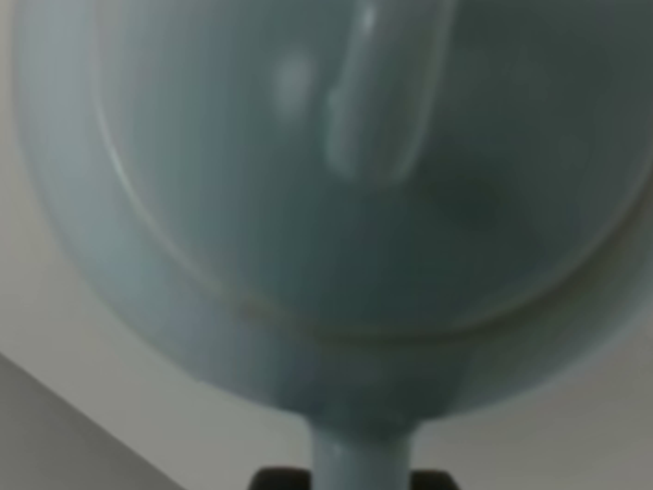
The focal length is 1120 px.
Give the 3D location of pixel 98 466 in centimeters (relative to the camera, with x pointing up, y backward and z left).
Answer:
(-8.8, -44.8, 9.0)

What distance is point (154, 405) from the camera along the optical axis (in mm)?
415

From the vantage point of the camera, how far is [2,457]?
0.446m

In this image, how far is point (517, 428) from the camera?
1.076 ft

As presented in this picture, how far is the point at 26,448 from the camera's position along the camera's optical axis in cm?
45.0

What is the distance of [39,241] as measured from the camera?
395 millimetres

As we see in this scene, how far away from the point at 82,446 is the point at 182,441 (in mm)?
53

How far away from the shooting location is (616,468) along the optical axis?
318 millimetres

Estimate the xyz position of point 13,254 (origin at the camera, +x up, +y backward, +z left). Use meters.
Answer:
(-0.003, -0.407, 0.113)

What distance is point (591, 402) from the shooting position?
30.9cm

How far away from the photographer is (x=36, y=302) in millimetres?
417

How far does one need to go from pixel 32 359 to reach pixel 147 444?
5.6 cm

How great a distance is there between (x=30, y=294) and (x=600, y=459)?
0.702 ft

